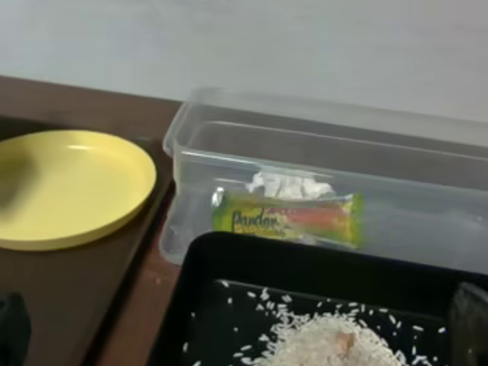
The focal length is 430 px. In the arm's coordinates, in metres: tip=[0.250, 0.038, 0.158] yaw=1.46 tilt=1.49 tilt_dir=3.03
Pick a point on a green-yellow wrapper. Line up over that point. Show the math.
Green-yellow wrapper: pixel (321, 221)
Going straight down, the gripper lands: below the image
Gap right in the image ≈ 0.083 m
Gap up in the image ≈ 0.228 m
Image right, in the arm's axes = (cos(yaw), sin(yaw)) = (cos(1.46), sin(1.46)) = (0.111, 0.994)
Image up, in the arm's axes = (-sin(yaw), cos(yaw)) = (-0.994, 0.111)
Move = gap right × image right + gap up × image up = 0.083 × (0.111, 0.994) + 0.228 × (-0.994, 0.111) = (-0.217, 0.108) m
Target = tip + move = (0.250, 0.038) + (-0.217, 0.108) = (0.033, 0.146) m
Distance to move = √((-0.217)² + 0.108²) = 0.242 m
Lined up before the move (within 0.02 m)? 0.242 ≥ 0.02, so no
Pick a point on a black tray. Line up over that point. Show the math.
Black tray: pixel (327, 277)
Going straight down, the gripper lands: below the image
Gap right in the image ≈ 0.077 m
Gap up in the image ≈ 0.165 m
Image right, in the arm's axes = (cos(yaw), sin(yaw)) = (cos(1.46), sin(1.46)) = (0.111, 0.994)
Image up, in the arm's axes = (-sin(yaw), cos(yaw)) = (-0.994, 0.111)
Move = gap right × image right + gap up × image up = 0.077 × (0.111, 0.994) + 0.165 × (-0.994, 0.111) = (-0.155, 0.095) m
Target = tip + move = (0.250, 0.038) + (-0.155, 0.095) = (0.095, 0.133) m
Distance to move = √((-0.155)² + 0.095²) = 0.182 m
Lined up before the move (within 0.02 m)? 0.182 ≥ 0.02, so no
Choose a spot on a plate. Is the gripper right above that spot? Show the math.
Plate: pixel (73, 177)
Going straight down, the gripper lands: below the image
Gap right in the image ≈ -0.149 m
Gap up in the image ≈ 0.296 m
Image right, in the arm's axes = (cos(yaw), sin(yaw)) = (cos(1.46), sin(1.46)) = (0.111, 0.994)
Image up, in the arm's axes = (-sin(yaw), cos(yaw)) = (-0.994, 0.111)
Move = gap right × image right + gap up × image up = -0.149 × (0.111, 0.994) + 0.296 × (-0.994, 0.111) = (-0.311, -0.115) m
Target = tip + move = (0.250, 0.038) + (-0.311, -0.115) = (-0.061, -0.077) m
Distance to move = √((-0.311)² + (-0.115)²) = 0.332 m
Lined up (within 0.02 m)? 0.332 ≥ 0.02, so no
